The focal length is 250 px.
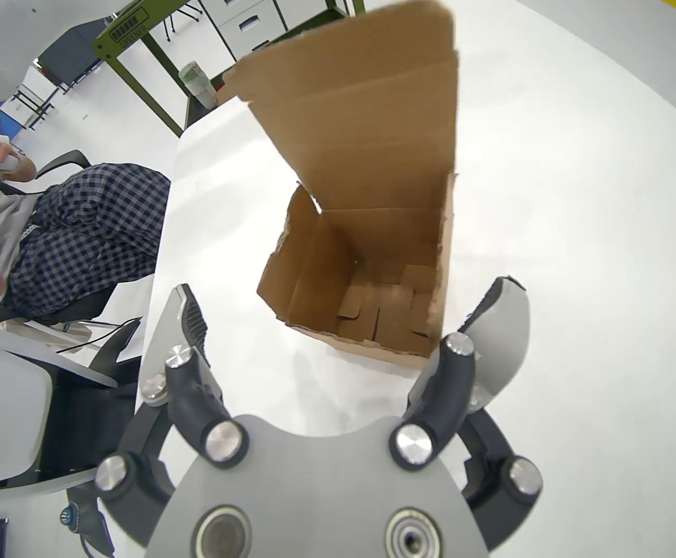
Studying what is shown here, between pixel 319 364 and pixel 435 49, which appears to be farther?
pixel 319 364

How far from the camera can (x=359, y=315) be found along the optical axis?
20.5 centimetres

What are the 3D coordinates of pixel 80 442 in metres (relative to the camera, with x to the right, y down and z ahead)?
(-0.514, 0.369, 0.464)

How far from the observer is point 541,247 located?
7.10 inches

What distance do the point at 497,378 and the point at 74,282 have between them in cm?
87.2

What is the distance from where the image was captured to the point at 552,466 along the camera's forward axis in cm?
12.9

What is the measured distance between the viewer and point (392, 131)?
0.098 metres

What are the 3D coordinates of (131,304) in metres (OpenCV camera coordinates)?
(-0.922, 0.188, 1.139)

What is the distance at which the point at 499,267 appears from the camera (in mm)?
186

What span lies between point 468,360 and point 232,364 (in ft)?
0.754

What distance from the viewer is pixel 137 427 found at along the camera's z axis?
0.071 metres

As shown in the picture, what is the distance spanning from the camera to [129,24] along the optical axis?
1.715ft

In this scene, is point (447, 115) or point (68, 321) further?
point (68, 321)

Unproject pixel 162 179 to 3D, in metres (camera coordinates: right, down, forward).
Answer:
(-0.432, -0.219, 0.638)

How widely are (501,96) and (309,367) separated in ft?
1.077

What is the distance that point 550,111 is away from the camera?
0.723 feet

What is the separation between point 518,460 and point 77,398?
771mm

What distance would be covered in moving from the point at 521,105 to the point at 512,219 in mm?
133

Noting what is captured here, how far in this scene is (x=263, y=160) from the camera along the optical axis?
1.176 feet

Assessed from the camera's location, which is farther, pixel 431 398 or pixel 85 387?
pixel 85 387

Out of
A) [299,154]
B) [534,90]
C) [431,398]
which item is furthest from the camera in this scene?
[534,90]

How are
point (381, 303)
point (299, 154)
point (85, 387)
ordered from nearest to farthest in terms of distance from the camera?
1. point (299, 154)
2. point (381, 303)
3. point (85, 387)

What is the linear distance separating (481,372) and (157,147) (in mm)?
2407
